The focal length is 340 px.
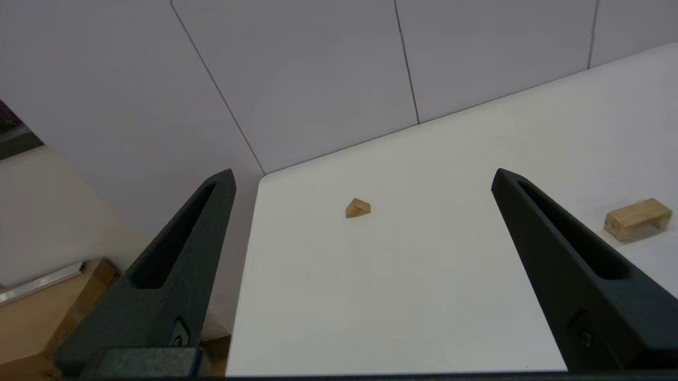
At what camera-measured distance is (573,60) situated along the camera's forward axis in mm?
763

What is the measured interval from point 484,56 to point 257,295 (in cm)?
66.8

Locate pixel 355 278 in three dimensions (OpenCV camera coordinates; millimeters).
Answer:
(17, 128, 528)

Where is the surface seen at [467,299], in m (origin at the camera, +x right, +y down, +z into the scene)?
(0.162, 0.137, 0.447)

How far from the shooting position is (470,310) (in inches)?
17.10

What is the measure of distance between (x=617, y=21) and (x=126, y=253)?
4.611ft

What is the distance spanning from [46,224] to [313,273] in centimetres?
87.9

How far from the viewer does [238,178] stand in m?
0.862

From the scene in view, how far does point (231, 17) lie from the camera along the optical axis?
0.640 m

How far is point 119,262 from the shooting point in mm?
1064

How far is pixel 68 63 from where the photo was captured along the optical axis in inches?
25.86

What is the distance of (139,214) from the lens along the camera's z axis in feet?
2.957

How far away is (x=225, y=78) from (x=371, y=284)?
51.2cm

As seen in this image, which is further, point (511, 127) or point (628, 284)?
point (511, 127)

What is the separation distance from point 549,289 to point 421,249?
45.2 cm

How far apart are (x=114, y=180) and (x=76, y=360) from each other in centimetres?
93.0

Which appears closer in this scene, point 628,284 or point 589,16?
point 628,284

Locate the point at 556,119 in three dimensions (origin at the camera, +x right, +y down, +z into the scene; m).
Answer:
(0.425, -0.152, 0.679)

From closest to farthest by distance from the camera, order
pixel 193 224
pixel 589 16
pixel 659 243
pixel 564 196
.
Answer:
pixel 193 224 → pixel 659 243 → pixel 564 196 → pixel 589 16

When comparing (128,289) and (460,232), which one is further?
(460,232)

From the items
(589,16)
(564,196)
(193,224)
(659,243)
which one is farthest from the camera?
(589,16)

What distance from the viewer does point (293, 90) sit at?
737 mm

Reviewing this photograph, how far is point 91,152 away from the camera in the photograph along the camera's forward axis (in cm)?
78.0
